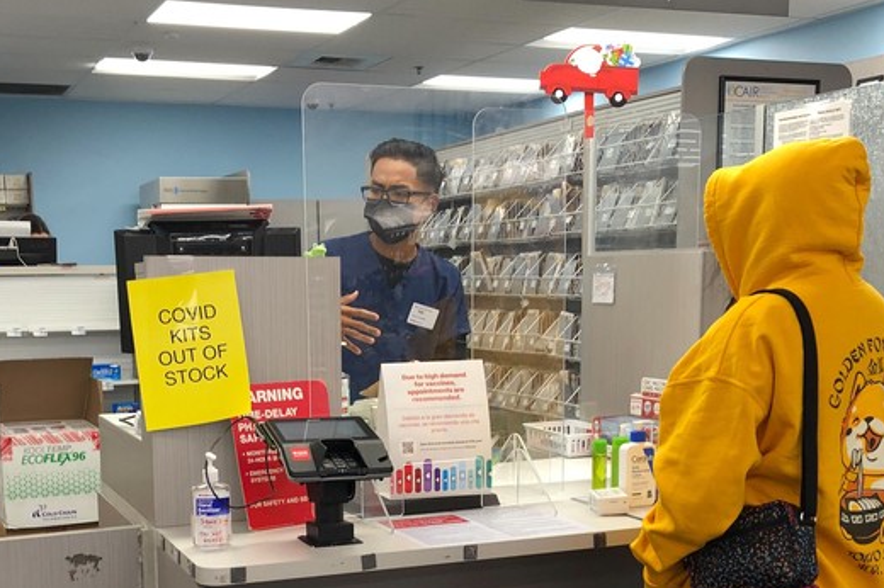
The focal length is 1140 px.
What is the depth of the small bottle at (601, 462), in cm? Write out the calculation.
Edges: (600, 435), (600, 489)
Physical size ≈ 11.4 cm
Size in pixels = 489 - 435 = 54 px
Depth = focal length * physical size / size in pixels = 1140 * 11.4 / 54 = 240.7 cm
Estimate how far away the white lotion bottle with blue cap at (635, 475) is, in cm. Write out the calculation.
Edges: (636, 431), (636, 509)
Physical size ≈ 16.1 cm
Size in pixels = 509 - 431 = 78 px
Depth = focal length * physical size / size in pixels = 1140 * 16.1 / 78 = 235.3 cm
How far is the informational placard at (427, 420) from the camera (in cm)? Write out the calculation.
Edges: (433, 362), (433, 494)
Physical size ≈ 26.6 cm
Size in pixels = 494 - 362 = 132 px
Depth = focal length * physical size / size in pixels = 1140 * 26.6 / 132 = 229.7 cm
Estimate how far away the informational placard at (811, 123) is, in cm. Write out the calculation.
Edges: (771, 125), (851, 113)
Physical size ≈ 17.4 cm
Size in pixels = sqrt((851 - 771)^2 + (125 - 113)^2) = 81 px
Depth = focal length * physical size / size in pixels = 1140 * 17.4 / 81 = 244.9 cm
